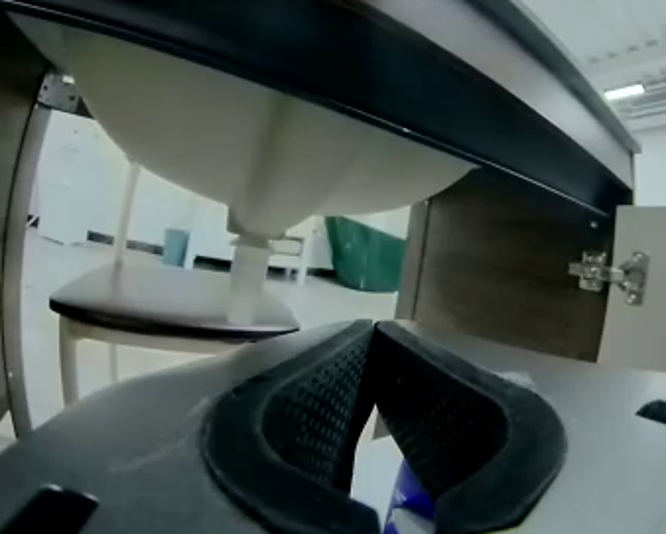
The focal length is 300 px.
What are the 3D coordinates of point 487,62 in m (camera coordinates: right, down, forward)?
(0.082, -0.104, 0.117)

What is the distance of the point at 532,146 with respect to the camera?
0.164 meters

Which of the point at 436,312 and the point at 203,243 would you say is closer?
the point at 436,312

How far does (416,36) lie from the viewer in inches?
3.92

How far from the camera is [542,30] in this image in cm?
12.1

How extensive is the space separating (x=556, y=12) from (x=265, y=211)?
330.2 cm

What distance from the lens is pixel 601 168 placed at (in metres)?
0.209

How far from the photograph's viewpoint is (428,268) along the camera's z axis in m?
0.614

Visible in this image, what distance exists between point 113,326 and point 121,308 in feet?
0.115

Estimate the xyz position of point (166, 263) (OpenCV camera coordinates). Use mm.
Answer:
(-1327, 22, 2306)

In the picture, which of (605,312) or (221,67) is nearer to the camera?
(221,67)

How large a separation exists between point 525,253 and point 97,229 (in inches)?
120.56

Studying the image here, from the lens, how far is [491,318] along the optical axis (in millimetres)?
465

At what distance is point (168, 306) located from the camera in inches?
18.43

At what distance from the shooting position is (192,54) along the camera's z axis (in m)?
0.083

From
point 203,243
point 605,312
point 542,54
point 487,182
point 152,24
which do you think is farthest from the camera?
point 203,243

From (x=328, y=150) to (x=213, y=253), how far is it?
2280mm

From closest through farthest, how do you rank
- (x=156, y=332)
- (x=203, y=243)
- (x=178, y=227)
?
(x=156, y=332)
(x=203, y=243)
(x=178, y=227)

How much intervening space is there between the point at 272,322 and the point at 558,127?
47.3 cm

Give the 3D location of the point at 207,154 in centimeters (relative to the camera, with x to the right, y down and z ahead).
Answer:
(-9.1, -7.5, 19.4)

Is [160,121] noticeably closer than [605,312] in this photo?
Yes

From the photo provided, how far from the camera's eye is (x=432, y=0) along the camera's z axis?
0.096 metres

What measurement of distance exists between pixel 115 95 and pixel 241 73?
0.388ft
